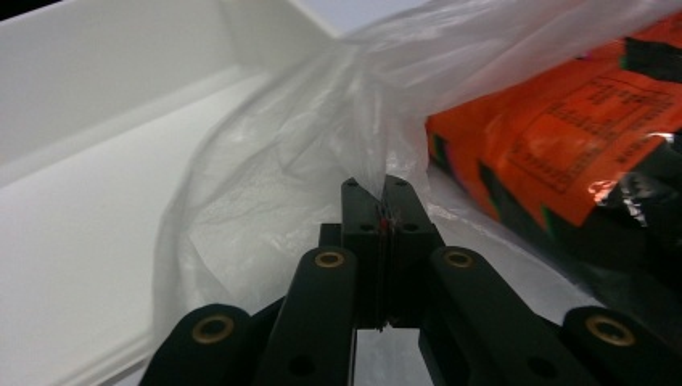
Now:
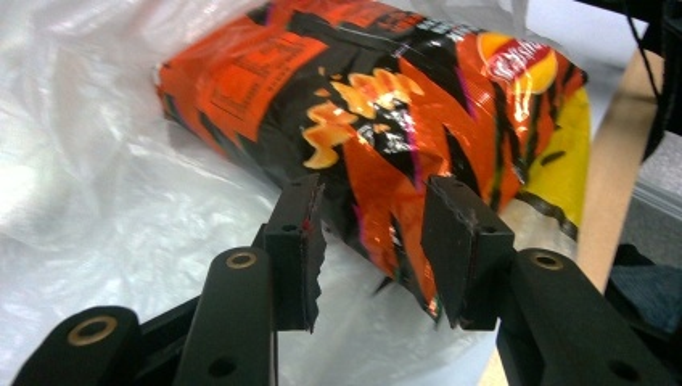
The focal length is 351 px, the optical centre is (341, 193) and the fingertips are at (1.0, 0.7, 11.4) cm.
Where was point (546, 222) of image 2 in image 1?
out of view
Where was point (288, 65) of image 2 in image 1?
[650, 124]
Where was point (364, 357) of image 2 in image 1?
out of view
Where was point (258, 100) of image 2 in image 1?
[596, 171]
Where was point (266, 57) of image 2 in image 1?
[602, 108]
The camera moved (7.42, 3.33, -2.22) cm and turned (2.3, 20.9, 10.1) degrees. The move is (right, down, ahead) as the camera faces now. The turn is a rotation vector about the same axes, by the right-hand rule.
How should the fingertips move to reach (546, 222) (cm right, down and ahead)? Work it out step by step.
In image 1: out of view, so can't triangulate
Estimated depth ≈ 15.9 cm
Right of the camera = (x − centre x) × depth / focal length = (546 − 341) × 15.9 / 351 = 9.3 cm
Down from the camera = (y − centre y) × depth / focal length = (222 − 193) × 15.9 / 351 = 1.3 cm
Offset = (right, down, depth) − fingertips = (9.3, 1.3, 15.9) − (1.0, 0.7, 11.4) = (8.3, 0.6, 4.5) cm
Between the fingers? no
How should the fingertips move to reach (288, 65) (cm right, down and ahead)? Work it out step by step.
In image 1: (650, 124)
Lens distortion: small
Corrected for the turn = (650, 124) rotated by (-2.3, -20.9, -10.1) degrees = (460, 118)
Parallax in x = 460 − 288 = 172 px
Pixels from centre = 460 − 341 = 119 px
Depth = (focal length × move right − pixels from centre × move ahead) / parallax = (351 × 7.42 − 119 × (-2.22)) / 172 = (2604.42 − (-264.18)) / 172 = 2868.6 / 172 = 16.7 cm
Right of the camera = (x − centre x) × depth / focal length = (288 − 341) × 16.7 / 351 = -2.5 cm
Down from the camera = (y − centre y) × depth / focal length = (65 − 193) × 16.7 / 351 = -6.1 cm
Offset = (right, down, depth) − fingertips = (-2.5, -6.1, 16.7) − (1.0, 0.7, 11.4) = (-3.5, -6.8, 5.3) cm
Between the fingers? no
